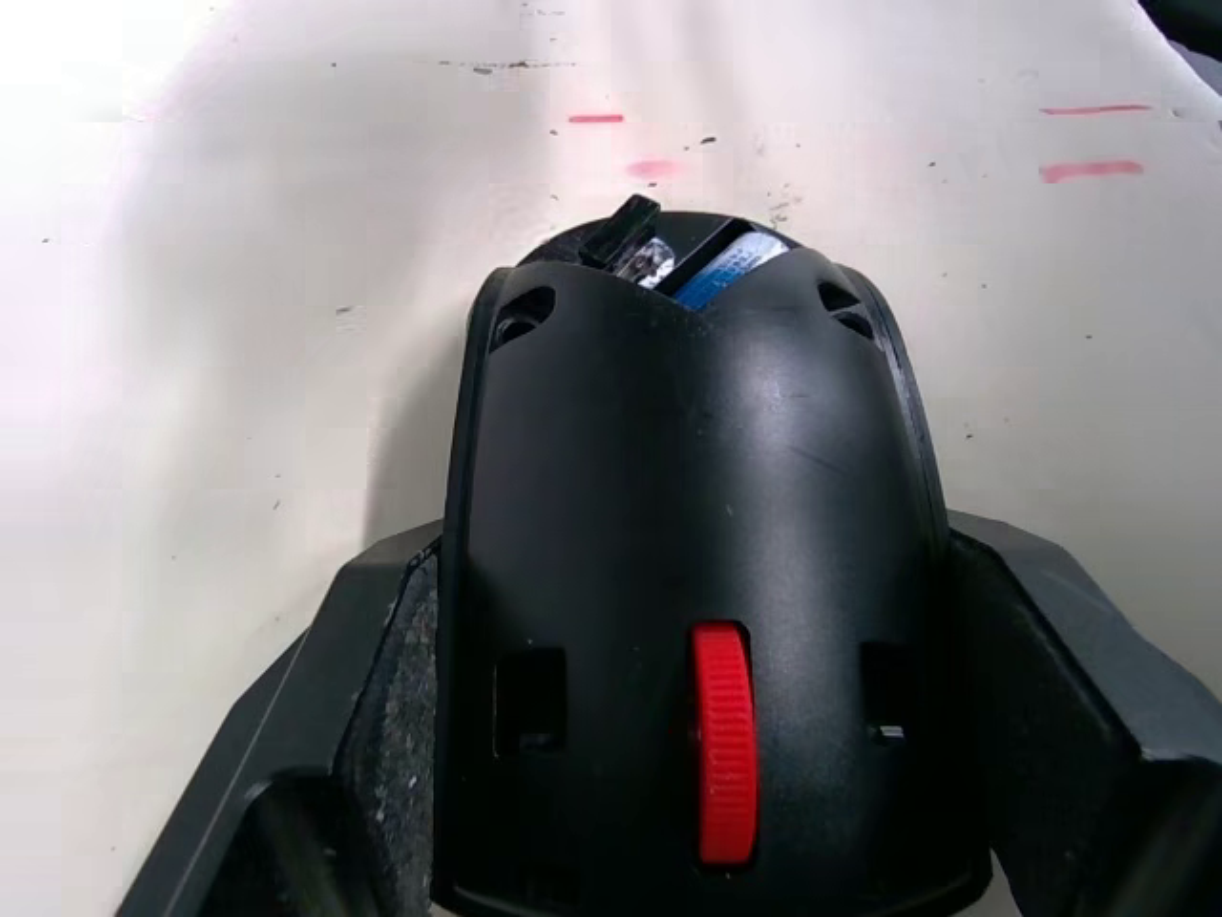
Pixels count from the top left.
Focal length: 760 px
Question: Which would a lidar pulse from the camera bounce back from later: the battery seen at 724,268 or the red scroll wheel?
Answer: the battery

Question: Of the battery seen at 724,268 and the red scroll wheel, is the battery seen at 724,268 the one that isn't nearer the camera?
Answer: yes

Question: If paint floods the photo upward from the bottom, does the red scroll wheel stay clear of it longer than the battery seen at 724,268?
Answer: no

